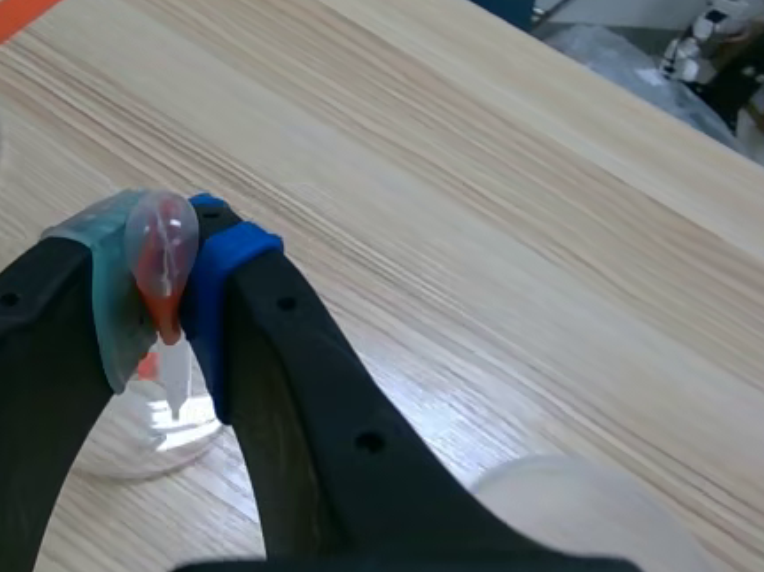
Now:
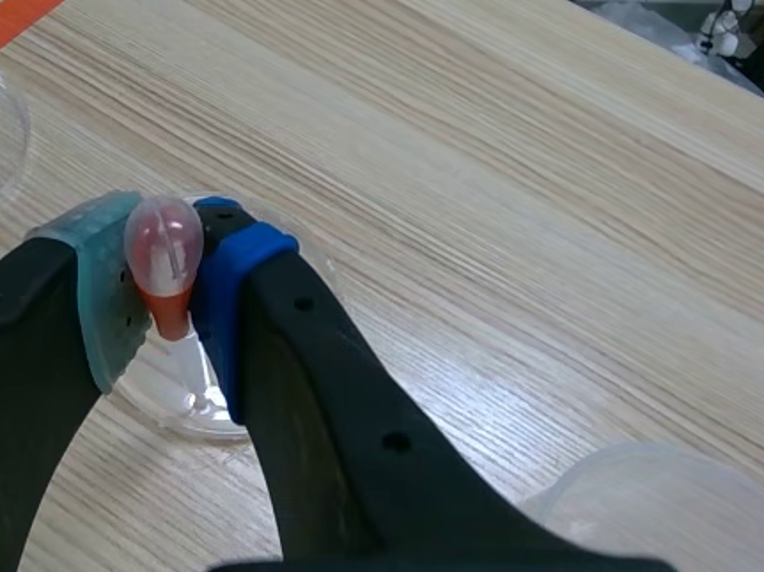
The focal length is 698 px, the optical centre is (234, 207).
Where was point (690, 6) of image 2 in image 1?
[654, 31]
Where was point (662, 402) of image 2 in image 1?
[590, 418]
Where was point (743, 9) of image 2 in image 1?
[704, 37]
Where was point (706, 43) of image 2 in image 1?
[668, 68]
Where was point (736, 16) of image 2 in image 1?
[697, 43]
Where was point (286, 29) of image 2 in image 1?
[253, 51]
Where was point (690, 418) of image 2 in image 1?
[615, 433]
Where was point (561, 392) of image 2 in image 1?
[496, 406]
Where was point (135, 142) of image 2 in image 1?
[103, 157]
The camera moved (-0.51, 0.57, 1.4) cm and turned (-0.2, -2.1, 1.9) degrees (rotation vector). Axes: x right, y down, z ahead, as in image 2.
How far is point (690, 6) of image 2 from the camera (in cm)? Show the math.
Match in image 1: (654, 31)
Lens distortion: too large to triangulate
Estimated depth ≈ 151.5 cm
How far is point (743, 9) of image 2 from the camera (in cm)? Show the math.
Match in image 1: (704, 37)
Lens distortion: too large to triangulate
Estimated depth ≈ 138.5 cm
